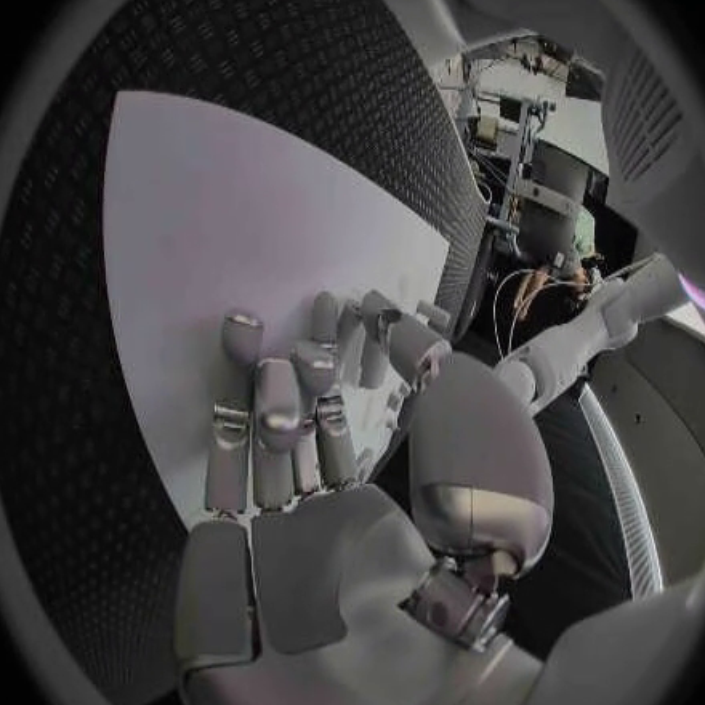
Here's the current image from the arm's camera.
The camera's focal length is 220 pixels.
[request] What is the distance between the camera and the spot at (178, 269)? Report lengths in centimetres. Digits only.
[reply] 6.5
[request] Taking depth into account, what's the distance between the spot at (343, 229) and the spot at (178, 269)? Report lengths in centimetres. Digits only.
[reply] 9.4
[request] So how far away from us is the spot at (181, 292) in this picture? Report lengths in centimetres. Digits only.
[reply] 6.9
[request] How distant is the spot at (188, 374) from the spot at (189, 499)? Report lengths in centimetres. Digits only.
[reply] 7.0
